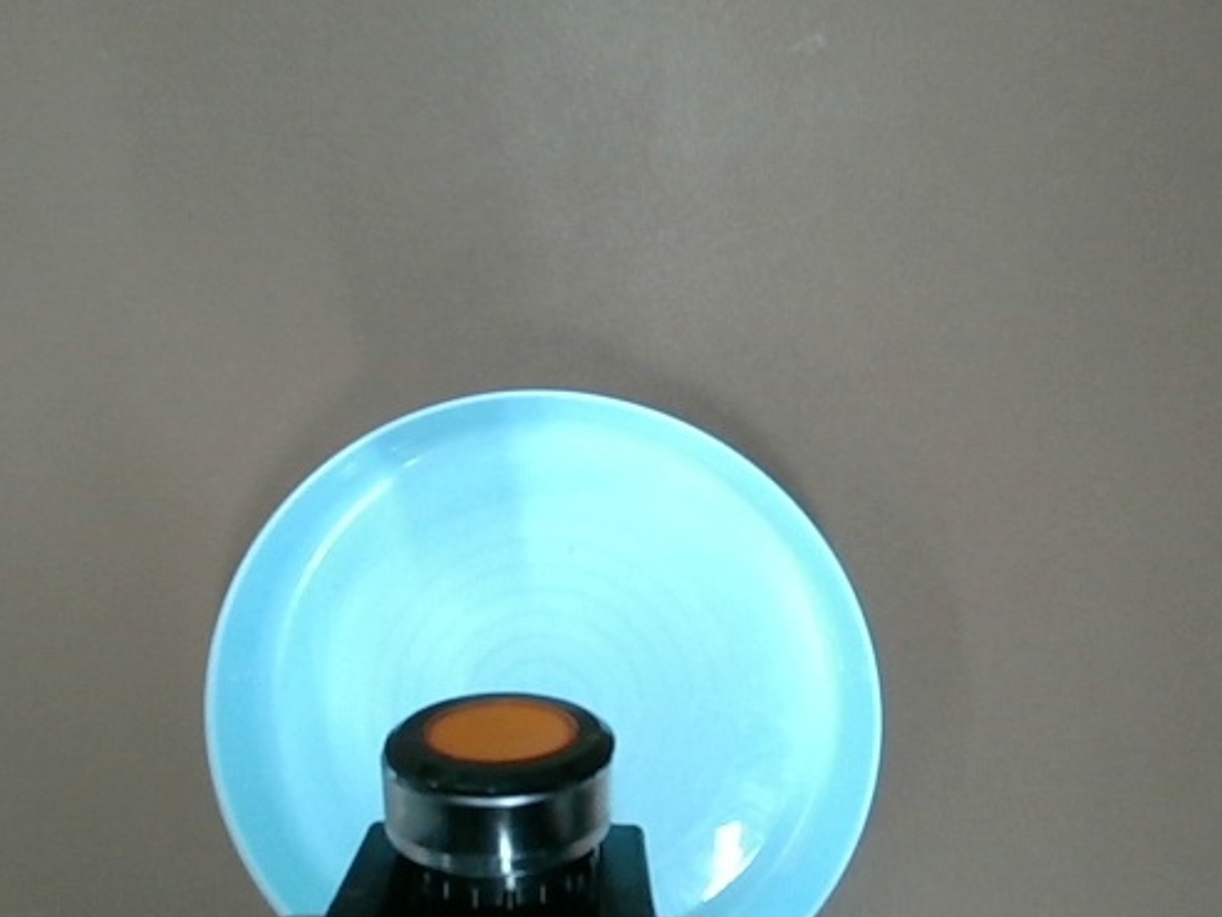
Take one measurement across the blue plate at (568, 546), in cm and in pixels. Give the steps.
True span ≈ 18.3 cm
Edges: (215, 629), (878, 702)
Span in pixels = sqrt((878 - 215)^2 + (702 - 629)^2) = 667 px
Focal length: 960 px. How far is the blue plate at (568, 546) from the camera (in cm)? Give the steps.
Depth = focal length * true span / span in pixels = 960 * 18.3 / 667 = 26.3 cm
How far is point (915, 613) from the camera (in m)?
0.273
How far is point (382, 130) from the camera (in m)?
0.262
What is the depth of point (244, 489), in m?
0.277
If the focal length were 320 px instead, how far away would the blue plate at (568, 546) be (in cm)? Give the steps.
Depth = focal length * true span / span in pixels = 320 * 18.3 / 667 = 8.8 cm
